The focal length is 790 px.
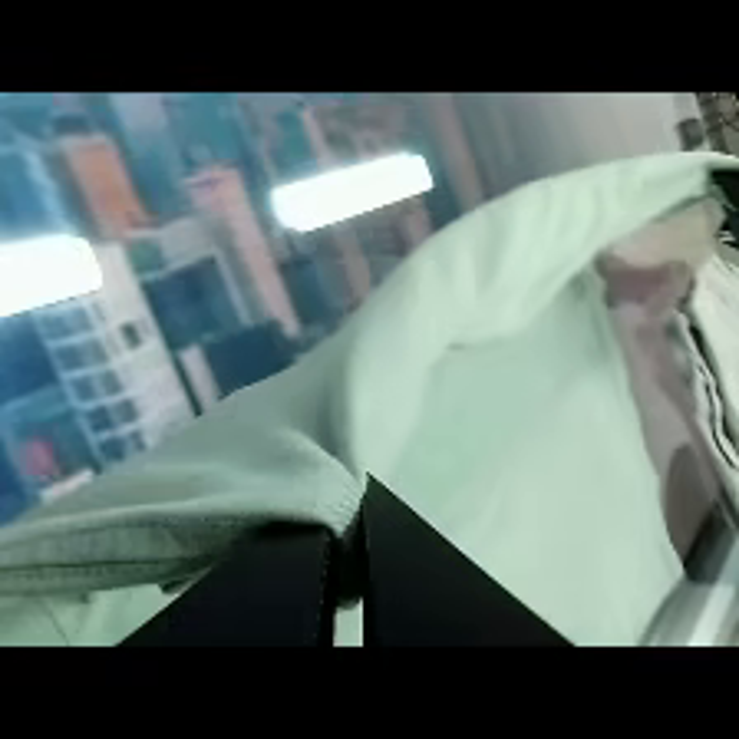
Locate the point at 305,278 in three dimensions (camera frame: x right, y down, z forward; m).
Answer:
(-0.022, -0.057, 0.438)

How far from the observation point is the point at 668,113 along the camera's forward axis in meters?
0.945

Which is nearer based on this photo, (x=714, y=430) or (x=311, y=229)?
(x=311, y=229)

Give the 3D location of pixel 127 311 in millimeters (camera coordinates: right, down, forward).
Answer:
(-97, -31, 352)

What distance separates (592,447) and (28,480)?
19.29 inches

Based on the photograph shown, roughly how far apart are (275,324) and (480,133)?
28.6 cm

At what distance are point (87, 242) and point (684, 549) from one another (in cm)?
69.0

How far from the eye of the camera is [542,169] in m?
0.682

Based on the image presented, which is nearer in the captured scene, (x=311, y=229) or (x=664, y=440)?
(x=311, y=229)

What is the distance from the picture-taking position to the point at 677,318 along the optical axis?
0.833 meters

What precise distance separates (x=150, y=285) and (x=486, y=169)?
336 millimetres

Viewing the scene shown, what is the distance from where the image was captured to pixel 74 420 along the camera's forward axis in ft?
1.065

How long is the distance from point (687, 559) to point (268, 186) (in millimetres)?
629

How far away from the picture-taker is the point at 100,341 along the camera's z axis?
0.340 m

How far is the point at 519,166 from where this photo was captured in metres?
0.647

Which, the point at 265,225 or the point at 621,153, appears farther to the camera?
the point at 621,153

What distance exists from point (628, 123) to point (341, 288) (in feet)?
1.767

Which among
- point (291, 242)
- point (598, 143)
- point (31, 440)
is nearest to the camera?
point (31, 440)

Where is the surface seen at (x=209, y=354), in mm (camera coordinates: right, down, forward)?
(-65, -13, 381)

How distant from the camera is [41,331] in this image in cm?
32.0

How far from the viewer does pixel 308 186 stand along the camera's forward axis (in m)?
0.453

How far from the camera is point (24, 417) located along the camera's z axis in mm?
310

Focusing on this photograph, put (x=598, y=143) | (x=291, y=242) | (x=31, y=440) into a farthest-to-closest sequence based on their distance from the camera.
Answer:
(x=598, y=143) → (x=291, y=242) → (x=31, y=440)
